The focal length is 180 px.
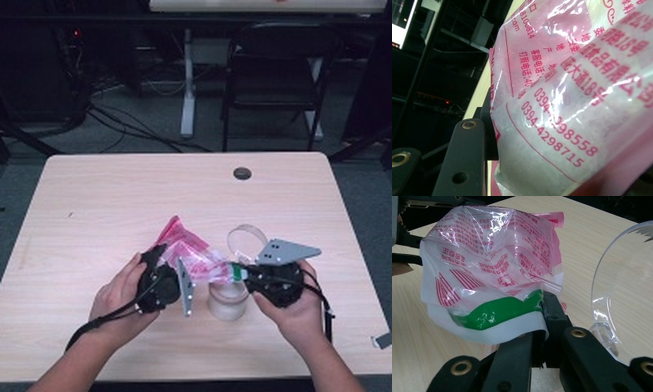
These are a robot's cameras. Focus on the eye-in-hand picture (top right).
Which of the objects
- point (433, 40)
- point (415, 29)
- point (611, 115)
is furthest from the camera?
point (415, 29)

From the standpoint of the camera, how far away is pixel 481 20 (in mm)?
1514

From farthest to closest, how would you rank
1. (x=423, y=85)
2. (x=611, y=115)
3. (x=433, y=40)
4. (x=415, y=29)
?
(x=423, y=85) → (x=415, y=29) → (x=433, y=40) → (x=611, y=115)

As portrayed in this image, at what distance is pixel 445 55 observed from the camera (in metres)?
1.714

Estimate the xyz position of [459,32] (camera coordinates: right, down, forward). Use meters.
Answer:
(-0.542, -0.555, 1.486)

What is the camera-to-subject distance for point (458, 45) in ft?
5.375

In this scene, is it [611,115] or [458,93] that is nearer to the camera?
[611,115]

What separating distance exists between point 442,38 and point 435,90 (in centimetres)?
55.7

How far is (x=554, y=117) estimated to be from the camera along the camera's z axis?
0.201 feet

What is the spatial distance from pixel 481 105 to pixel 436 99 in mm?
1641

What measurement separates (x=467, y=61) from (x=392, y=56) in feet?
2.267

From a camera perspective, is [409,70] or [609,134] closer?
[609,134]

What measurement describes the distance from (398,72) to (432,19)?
2.261 feet

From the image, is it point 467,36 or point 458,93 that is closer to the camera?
point 467,36

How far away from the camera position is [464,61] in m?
1.897

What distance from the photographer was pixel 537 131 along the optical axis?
64 millimetres

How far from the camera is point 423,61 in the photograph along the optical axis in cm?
101.9

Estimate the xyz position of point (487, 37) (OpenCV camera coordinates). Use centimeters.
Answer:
(-32.4, -55.3, 159.3)

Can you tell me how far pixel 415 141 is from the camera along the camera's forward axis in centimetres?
131.5

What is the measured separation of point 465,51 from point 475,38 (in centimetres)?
26.9

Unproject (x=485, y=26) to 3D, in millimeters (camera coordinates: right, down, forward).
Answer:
(-329, -630, 1543)

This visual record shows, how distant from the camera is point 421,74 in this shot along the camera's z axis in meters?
1.038

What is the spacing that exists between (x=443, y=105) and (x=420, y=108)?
0.772 feet
